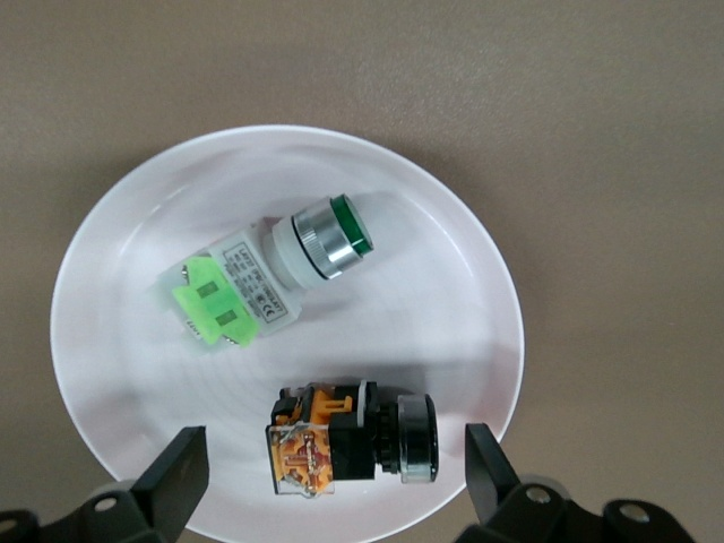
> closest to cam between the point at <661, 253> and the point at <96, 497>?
point at <96, 497>
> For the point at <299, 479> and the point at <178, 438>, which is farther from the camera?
point at <299, 479>
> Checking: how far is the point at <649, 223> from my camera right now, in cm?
17.5
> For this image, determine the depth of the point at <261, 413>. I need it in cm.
19.9
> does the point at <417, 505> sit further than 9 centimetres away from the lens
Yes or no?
Yes.
